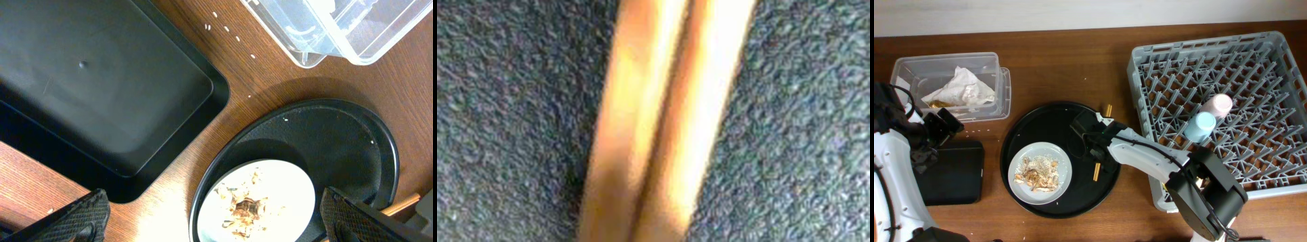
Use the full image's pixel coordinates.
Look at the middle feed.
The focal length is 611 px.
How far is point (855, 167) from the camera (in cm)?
9.8
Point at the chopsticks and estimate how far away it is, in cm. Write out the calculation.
Location: (702, 19)
Opposite edges: (615, 33), (737, 65)
Apparent span = sqrt((737 - 615)^2 + (65 - 33)^2) = 126 px
Real span ≈ 1.6 cm
Distance from the camera = focal length * real span / apparent span = 611 * 1.6 / 126 = 7.8 cm
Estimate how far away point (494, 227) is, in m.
0.11
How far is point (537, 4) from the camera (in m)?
0.10
